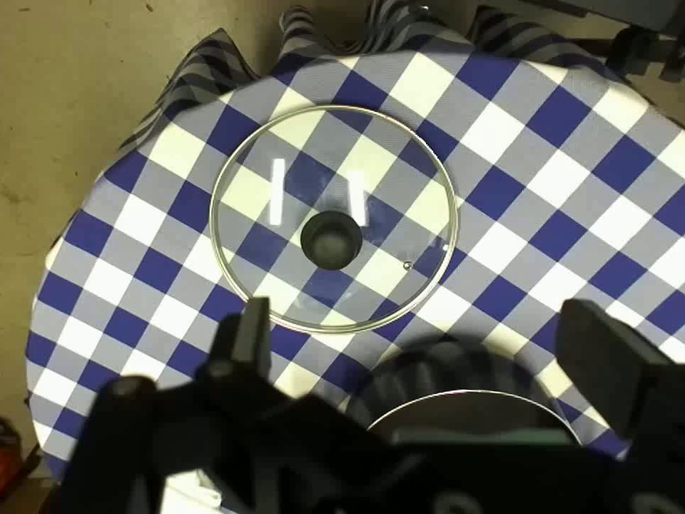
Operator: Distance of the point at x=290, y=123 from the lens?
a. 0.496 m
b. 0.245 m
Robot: a. 0.496 m
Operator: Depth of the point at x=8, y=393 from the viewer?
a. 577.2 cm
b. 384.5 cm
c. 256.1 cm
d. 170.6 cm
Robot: d. 170.6 cm
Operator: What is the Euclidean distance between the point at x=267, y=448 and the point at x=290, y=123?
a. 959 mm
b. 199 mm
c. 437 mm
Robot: c. 437 mm
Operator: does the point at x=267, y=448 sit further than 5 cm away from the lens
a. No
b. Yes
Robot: b. Yes
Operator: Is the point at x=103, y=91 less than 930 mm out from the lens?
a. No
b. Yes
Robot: a. No
